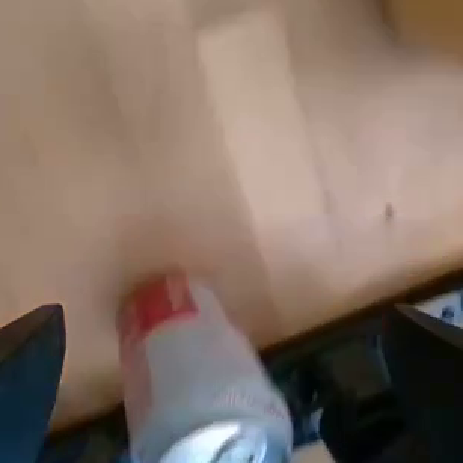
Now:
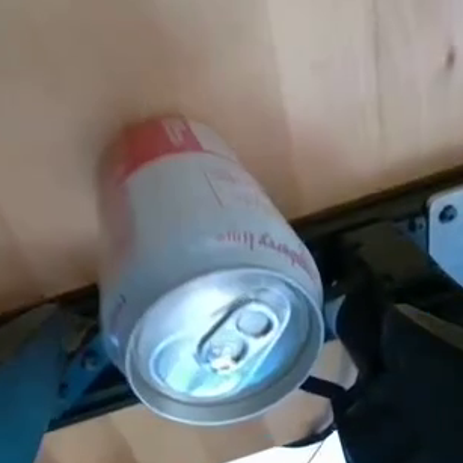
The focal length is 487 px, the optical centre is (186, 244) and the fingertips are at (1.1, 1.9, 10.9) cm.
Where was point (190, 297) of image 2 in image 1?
[193, 443]
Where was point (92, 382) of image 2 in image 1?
out of view
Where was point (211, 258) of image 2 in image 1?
[206, 413]
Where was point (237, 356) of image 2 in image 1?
out of view
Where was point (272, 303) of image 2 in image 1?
[253, 438]
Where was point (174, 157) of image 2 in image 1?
[177, 321]
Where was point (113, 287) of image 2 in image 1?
[137, 428]
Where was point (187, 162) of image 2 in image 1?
[187, 326]
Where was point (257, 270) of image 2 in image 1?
[239, 416]
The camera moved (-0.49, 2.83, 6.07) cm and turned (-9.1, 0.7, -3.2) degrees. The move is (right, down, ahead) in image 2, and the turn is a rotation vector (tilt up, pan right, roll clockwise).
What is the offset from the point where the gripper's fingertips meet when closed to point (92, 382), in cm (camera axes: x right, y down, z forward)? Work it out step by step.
In image 1: out of view, so can't triangulate
Depth by eye ≈ 27.5 cm
Right of the camera = (x − centre x) × depth ÷ focal length = (92 − 186) × 27.5 ÷ 487 = -5.3 cm
Down from the camera = (y − centre y) × depth ÷ focal length = (382 − 244) × 27.5 ÷ 487 = 7.8 cm
From the fingertips = (right, down, depth) − fingertips = (-5.3, 7.8, 27.5) − (1.1, 1.9, 10.9) = (-6.4, 5.9, 16.6) cm
Between the fingers? no
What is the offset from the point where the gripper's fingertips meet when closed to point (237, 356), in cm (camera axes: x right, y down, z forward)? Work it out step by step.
In image 1: out of view, so can't triangulate
Depth by eye ≈ 15.2 cm
Right of the camera = (x − centre x) × depth ÷ focal length = (237 − 186) × 15.2 ÷ 487 = 1.6 cm
Down from the camera = (y − centre y) × depth ÷ focal length = (356 − 244) × 15.2 ÷ 487 = 3.5 cm
From the fingertips = (right, down, depth) − fingertips = (1.6, 3.5, 15.2) − (1.1, 1.9, 10.9) = (0.5, 1.6, 4.3) cm
Between the fingers? no
